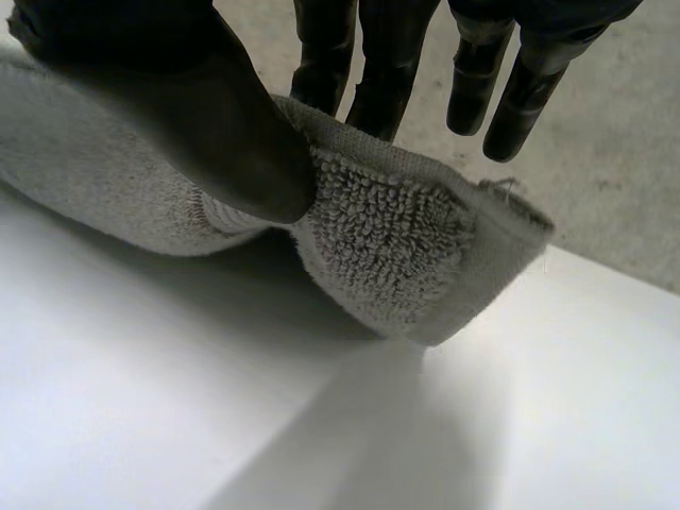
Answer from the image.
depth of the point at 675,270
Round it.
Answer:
Approximately 22 inches.
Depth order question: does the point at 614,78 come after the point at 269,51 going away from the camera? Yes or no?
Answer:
No.
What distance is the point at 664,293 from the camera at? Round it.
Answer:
Approximately 22 inches.
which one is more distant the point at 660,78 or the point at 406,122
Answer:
The point at 406,122.
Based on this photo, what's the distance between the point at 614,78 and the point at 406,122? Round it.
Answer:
Approximately 12 inches.
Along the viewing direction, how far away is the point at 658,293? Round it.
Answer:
Approximately 22 inches.
